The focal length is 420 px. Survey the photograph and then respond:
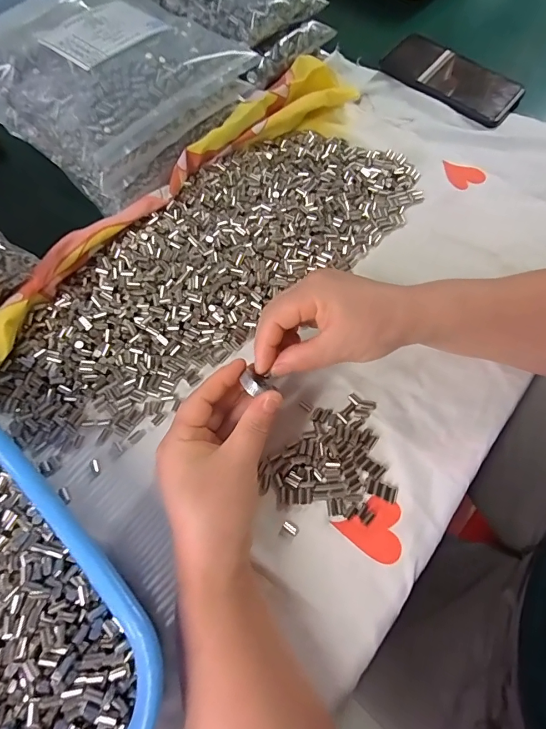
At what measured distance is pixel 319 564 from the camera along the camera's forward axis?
0.295m

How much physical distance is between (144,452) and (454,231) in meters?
0.345

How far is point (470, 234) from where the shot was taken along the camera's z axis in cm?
39.0

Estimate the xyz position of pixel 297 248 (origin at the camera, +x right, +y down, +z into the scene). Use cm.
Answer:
(2.4, -10.9, 38.2)

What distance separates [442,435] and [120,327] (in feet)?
0.904

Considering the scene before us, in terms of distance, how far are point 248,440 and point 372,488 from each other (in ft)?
0.349

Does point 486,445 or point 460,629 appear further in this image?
point 460,629

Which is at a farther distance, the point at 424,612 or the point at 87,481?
the point at 424,612

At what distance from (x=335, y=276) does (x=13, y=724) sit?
11.99 inches

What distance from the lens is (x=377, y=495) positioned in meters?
0.305

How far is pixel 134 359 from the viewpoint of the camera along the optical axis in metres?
0.357

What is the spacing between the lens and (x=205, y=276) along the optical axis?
36.7cm

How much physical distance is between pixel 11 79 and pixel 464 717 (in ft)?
2.219

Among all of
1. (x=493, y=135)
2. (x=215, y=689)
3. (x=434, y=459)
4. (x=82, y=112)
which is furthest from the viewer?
(x=493, y=135)

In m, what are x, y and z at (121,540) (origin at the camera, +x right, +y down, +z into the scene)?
(-0.104, 0.120, 0.307)

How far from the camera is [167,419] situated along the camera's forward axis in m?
0.343

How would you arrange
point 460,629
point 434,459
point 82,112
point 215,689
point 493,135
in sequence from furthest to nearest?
point 493,135
point 460,629
point 82,112
point 434,459
point 215,689

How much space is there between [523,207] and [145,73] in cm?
37.8

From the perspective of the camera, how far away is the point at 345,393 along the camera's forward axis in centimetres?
33.7

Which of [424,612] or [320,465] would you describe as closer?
[320,465]

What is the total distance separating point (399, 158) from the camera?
429mm

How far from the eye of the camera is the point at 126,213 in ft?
1.254

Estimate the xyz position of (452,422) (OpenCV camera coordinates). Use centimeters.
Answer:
(14.1, 4.4, 32.3)
